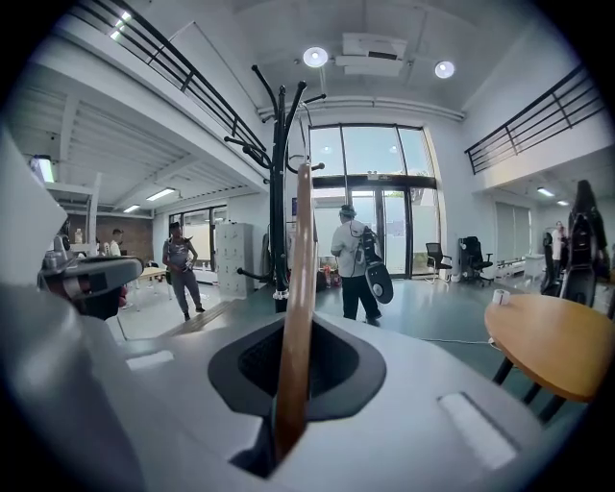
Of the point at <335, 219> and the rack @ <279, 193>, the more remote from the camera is the point at <335, 219>.
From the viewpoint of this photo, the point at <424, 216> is 3.3 meters away.
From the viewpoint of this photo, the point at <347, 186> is 3.5 meters away.
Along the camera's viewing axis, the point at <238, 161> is 2.2 meters out.
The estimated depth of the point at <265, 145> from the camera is 3.7 meters.
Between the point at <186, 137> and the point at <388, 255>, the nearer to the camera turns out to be the point at <186, 137>.
